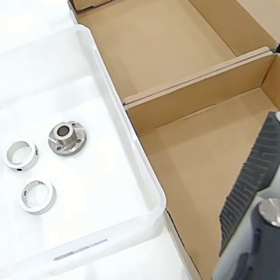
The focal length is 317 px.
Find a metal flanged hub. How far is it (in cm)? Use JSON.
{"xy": [64, 137], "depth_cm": 44.0}
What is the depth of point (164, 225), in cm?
37.3
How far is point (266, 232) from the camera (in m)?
0.076
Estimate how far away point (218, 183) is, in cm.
38.9
